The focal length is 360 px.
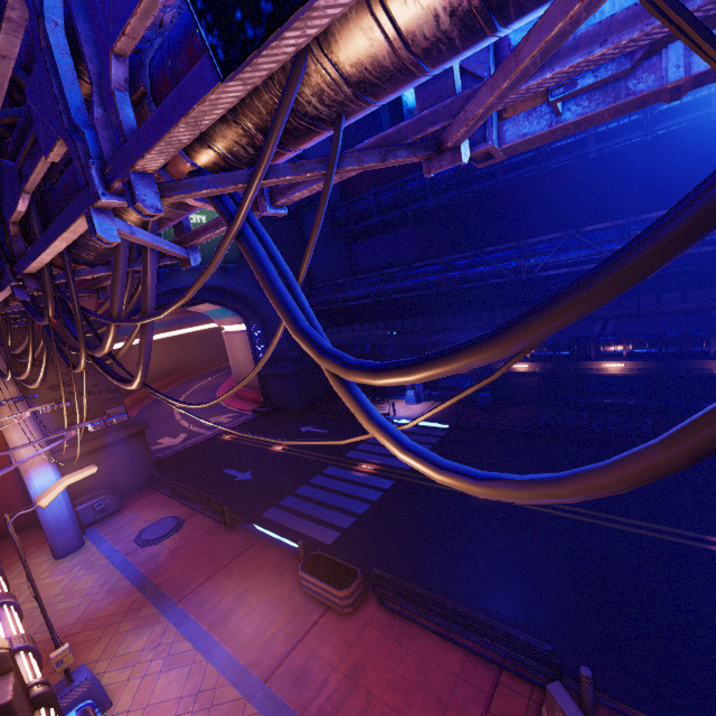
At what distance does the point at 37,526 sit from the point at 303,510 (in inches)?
606

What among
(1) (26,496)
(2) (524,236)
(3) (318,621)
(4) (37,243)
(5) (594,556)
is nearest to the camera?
(4) (37,243)

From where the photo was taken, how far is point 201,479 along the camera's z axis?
73.0 feet

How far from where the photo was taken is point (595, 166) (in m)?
35.2

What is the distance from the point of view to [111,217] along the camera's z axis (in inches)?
149

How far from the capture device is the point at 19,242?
6.12 meters

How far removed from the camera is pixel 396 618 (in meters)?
10.5

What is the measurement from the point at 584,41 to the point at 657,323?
59.7 feet

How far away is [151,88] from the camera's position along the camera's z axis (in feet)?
10.9

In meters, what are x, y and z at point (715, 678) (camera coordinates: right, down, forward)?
(7.89, 7.08, 7.90)

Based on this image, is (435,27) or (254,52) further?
(435,27)

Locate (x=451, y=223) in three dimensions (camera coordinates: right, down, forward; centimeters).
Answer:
(933, -1346, 3575)

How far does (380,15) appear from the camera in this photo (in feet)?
7.03

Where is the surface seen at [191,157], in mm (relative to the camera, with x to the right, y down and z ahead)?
(-1664, -2011, 3586)

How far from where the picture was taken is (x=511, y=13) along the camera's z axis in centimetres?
211

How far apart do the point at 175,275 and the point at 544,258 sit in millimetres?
23164

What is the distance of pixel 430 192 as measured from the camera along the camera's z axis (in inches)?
1032

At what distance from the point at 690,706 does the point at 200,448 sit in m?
27.9

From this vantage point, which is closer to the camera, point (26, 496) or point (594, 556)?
point (594, 556)

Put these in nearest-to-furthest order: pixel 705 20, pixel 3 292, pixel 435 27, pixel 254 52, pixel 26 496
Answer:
1. pixel 254 52
2. pixel 435 27
3. pixel 705 20
4. pixel 3 292
5. pixel 26 496

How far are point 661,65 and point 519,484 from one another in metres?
3.42

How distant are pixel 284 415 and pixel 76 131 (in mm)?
29563

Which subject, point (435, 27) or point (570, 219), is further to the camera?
point (570, 219)
